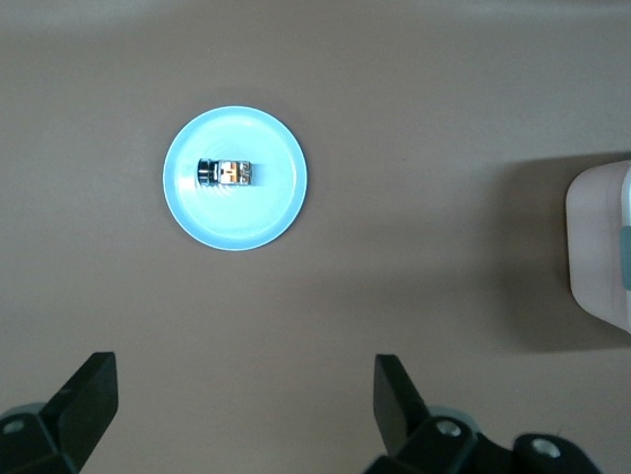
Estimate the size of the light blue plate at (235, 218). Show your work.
Physical size ≈ 18.5 cm
Edges: (184, 229), (285, 128)
Apparent size = √((285 − 184)² + (229 − 128)²) = 143 px
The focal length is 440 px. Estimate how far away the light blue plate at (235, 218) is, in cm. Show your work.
Distance from the camera = focal length × physical size ÷ apparent size = 440 × 18.5 ÷ 143 = 56.9 cm
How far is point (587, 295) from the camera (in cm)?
53.2
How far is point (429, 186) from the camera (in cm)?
57.8
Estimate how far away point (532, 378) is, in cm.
58.1
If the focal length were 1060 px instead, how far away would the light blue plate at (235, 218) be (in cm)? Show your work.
Distance from the camera = focal length × physical size ÷ apparent size = 1060 × 18.5 ÷ 143 = 137.1 cm
